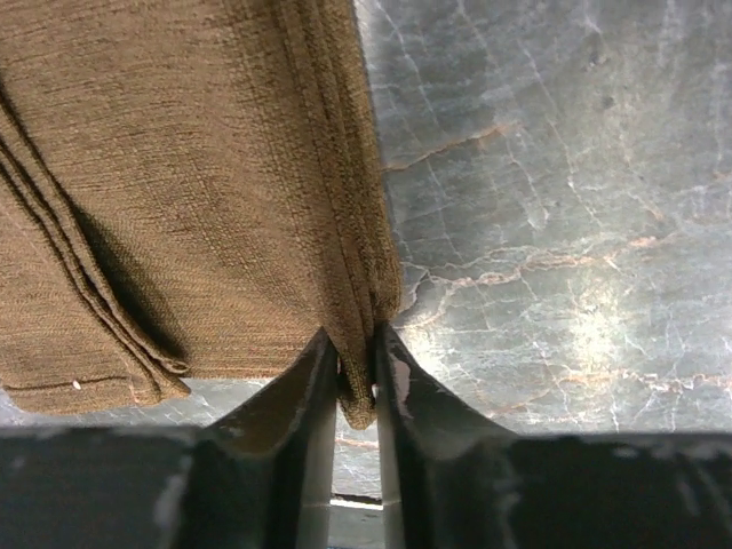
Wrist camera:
Q: Would you say the surface at (543, 197) sits under 20 cm away from the camera?
A: Yes.
Q: Give the depth of the surface at (358, 357) relative to the camera. A rough figure will do.
A: 13 cm.
Q: distance camera the surface at (13, 78)
A rough figure will do.
A: 11 cm.
Q: Work out how far the surface at (396, 374) is from the camera's viewpoint. A rough figure will do.
A: 10 cm.
Q: what depth is the surface at (658, 161) at
A rough figure will do.
A: 10 cm.
Q: I'd like the distance from the camera to the surface at (442, 184). A rough figure will do.
A: 11 cm.
Q: How far does the surface at (48, 56) lie from the point of view of this shot? A rough figure will do.
A: 10 cm.
